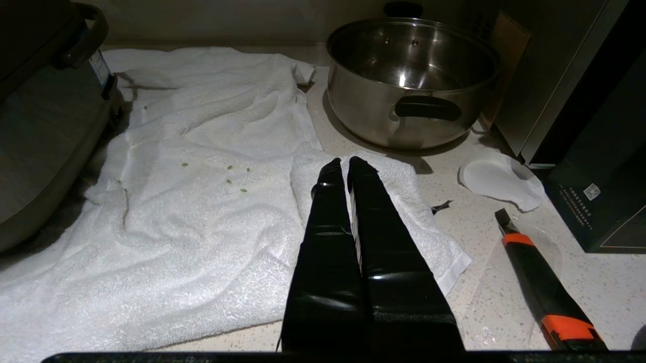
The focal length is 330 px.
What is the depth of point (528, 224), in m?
0.385
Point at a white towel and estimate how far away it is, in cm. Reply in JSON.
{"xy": [167, 267], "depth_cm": 32.6}
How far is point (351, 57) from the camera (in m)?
0.547
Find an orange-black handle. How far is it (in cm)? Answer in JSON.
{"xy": [571, 333], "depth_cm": 28.0}
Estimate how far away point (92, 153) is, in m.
0.430
